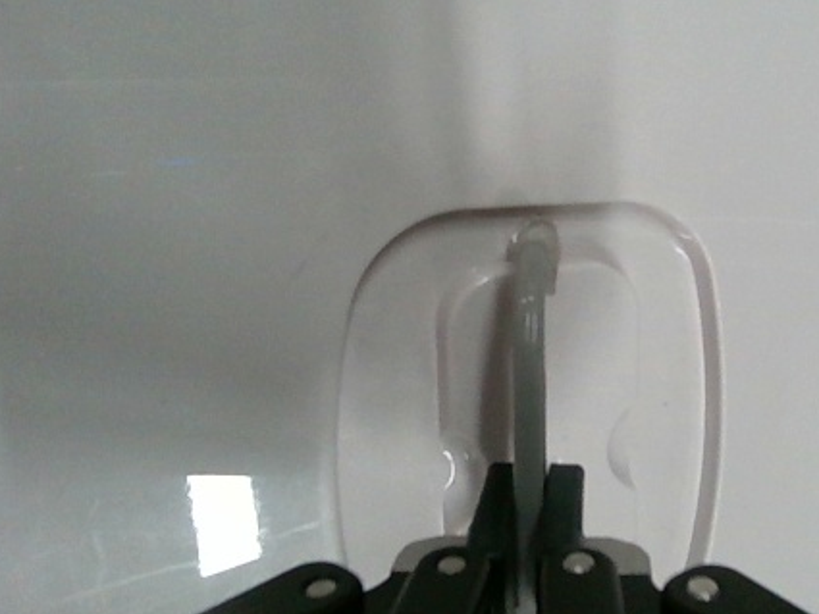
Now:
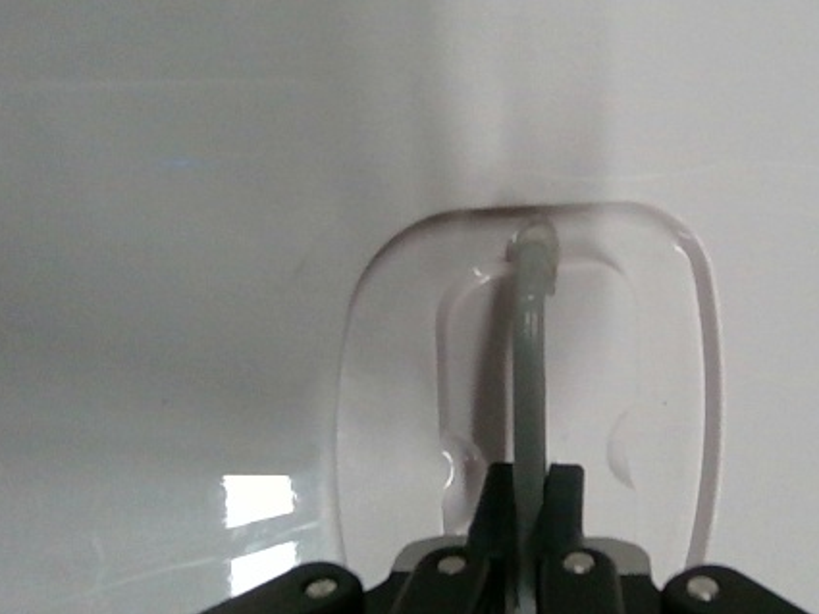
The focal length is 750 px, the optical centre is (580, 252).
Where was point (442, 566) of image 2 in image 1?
on the gripper
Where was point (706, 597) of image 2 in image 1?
on the gripper
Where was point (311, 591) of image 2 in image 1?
on the gripper
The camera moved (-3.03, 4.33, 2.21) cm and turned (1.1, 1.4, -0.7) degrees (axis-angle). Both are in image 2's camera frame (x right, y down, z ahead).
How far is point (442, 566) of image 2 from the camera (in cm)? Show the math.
Same point in image 1: it moves with the camera, so can't triangulate
Depth by eye ≈ 11.8 cm
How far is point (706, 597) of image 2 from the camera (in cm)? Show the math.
Same point in image 1: it moves with the camera, so can't triangulate
Depth by eye ≈ 10.8 cm
